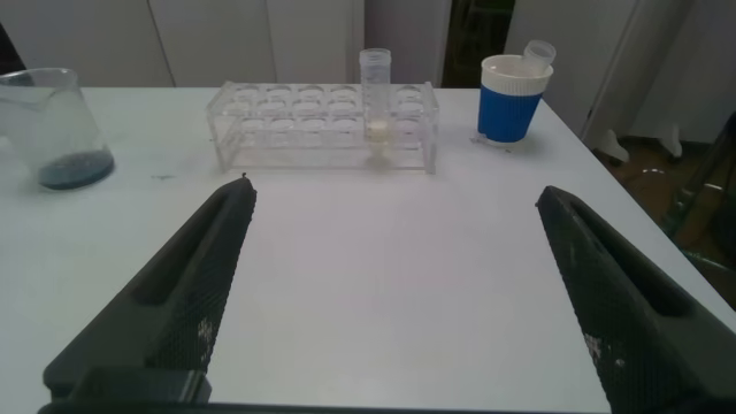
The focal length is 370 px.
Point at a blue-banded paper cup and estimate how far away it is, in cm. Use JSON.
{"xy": [512, 87], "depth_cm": 40.5}
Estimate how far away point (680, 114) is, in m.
1.696
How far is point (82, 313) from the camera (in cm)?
27.5
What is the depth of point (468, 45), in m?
2.688
